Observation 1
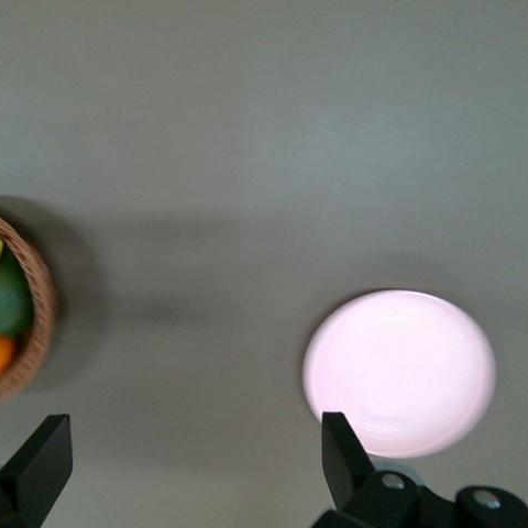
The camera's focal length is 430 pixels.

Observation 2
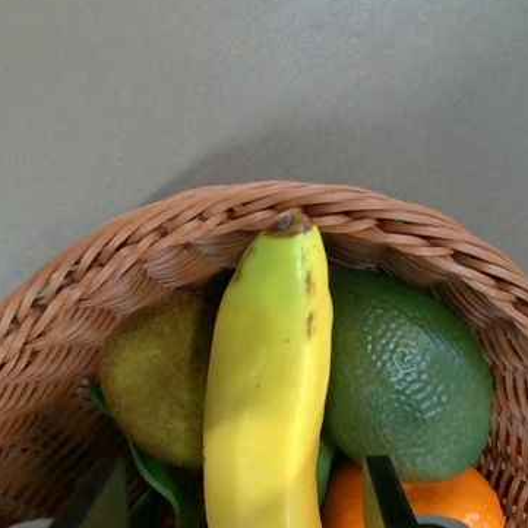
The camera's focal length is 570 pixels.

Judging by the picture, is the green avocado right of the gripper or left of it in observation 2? right
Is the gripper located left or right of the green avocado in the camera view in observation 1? right
